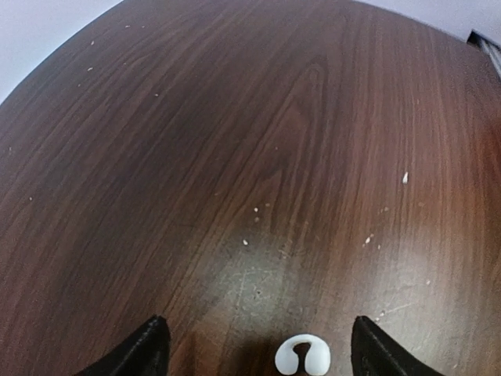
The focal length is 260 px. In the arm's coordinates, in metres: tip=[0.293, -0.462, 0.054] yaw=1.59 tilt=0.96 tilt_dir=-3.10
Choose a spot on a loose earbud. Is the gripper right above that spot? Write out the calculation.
Loose earbud: pixel (304, 353)
Spot straight below the gripper: (262, 334)
Gap right in the image ≈ 0.022 m
Gap up in the image ≈ -0.011 m
Image right, in the arm's axes = (cos(yaw), sin(yaw)) = (cos(1.59), sin(1.59)) = (-0.019, 1.000)
Image up, in the arm's axes = (-sin(yaw), cos(yaw)) = (-1.000, -0.019)
Move = gap right × image right + gap up × image up = 0.022 × (-0.019, 1.000) + (-0.011) × (-1.000, -0.019) = (0.011, 0.022) m
Goal = tip + move = (0.293, -0.462) + (0.011, 0.022) = (0.304, -0.440) m
Length of the move = √(0.011² + 0.022²) = 0.025 m
Lined up (within 0.02 m)? 0.025 ≥ 0.02, so no
